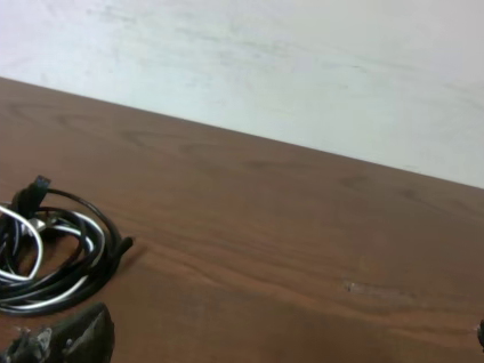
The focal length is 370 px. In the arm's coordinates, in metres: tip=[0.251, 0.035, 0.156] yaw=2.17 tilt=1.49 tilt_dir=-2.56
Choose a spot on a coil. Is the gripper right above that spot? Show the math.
Coil: at (24, 257)
Where the gripper would land: below the image
Error right in the image ~ -0.209 m
Error up in the image ~ 0.187 m
Image right, in the arm's axes = (cos(yaw), sin(yaw)) = (cos(2.17), sin(2.17)) = (-0.564, 0.826)
Image up, in the arm's axes = (-sin(yaw), cos(yaw)) = (-0.826, -0.564)
Move = error right * image right + error up * image up = -0.209 * (-0.564, 0.826) + 0.187 * (-0.826, -0.564) = (-0.037, -0.278) m
New position = tip + move = (0.251, 0.035) + (-0.037, -0.278) = (0.214, -0.243) m
Distance to move = sqrt((-0.037)**2 + (-0.278)**2) = 0.280 m
Lined up (within 0.02 m)? 0.280 >= 0.02, so no
